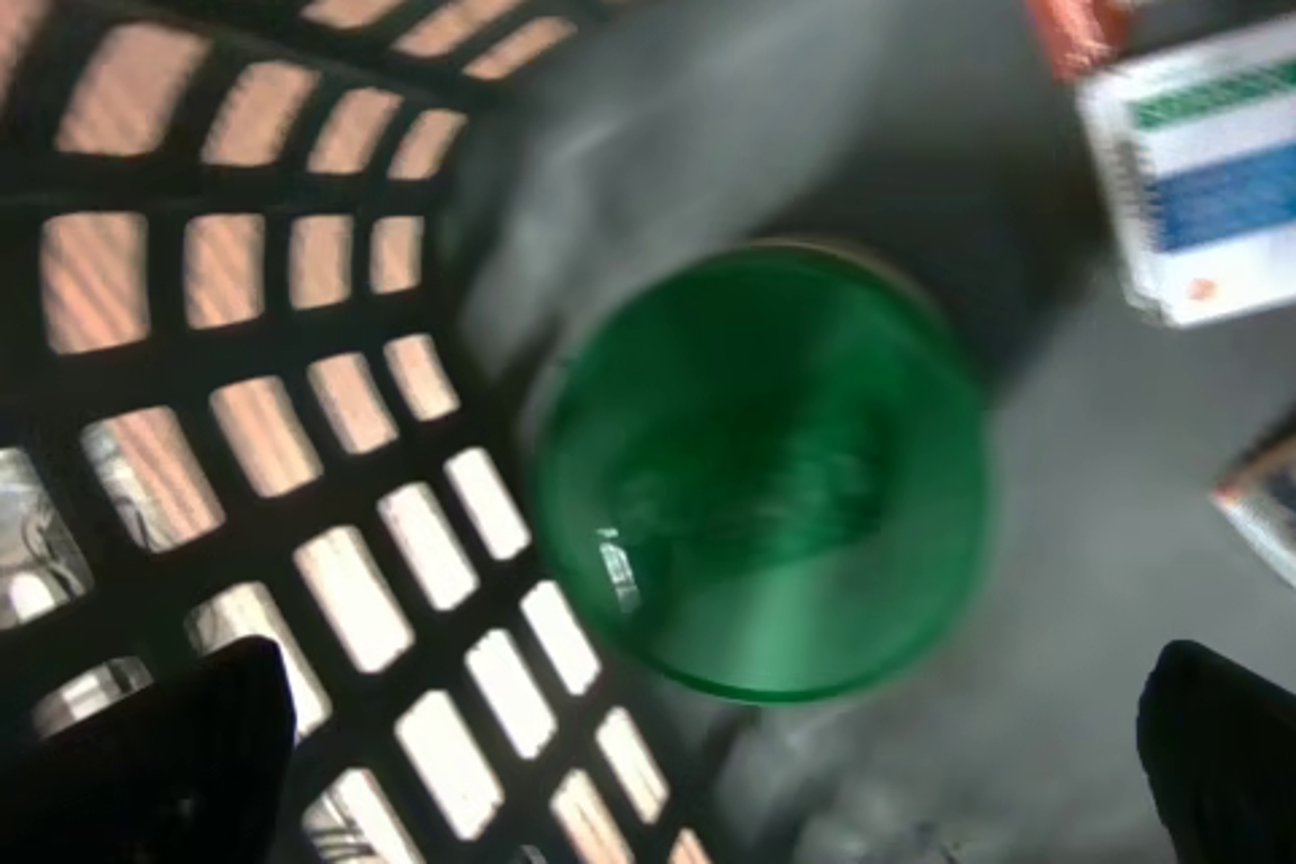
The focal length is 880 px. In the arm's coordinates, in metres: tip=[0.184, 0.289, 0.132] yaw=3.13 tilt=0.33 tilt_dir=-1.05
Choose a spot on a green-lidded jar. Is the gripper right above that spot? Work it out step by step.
Green-lidded jar: at (765, 471)
Going straight down, the gripper lands at: (744, 576)
Offset right in the picture: about 0.003 m
Offset up in the picture: about 0.015 m
Picture right, in the arm's axes = (cos(yaw), sin(yaw)) = (cos(3.13), sin(3.13)) = (-1.000, 0.012)
Picture up, in the arm's axes = (-sin(yaw), cos(yaw)) = (-0.012, -1.000)
Move = offset right * picture right + offset up * picture up = 0.003 * (-1.000, 0.012) + 0.015 * (-0.012, -1.000) = (-0.003, -0.015) m
Goal = tip + move = (0.184, 0.289) + (-0.003, -0.015) = (0.181, 0.274) m
Distance to move = sqrt((-0.003)^2 + (-0.015)^2) = 0.015 m
Lined up (within 0.02 m)? 0.015 < 0.02, so yes
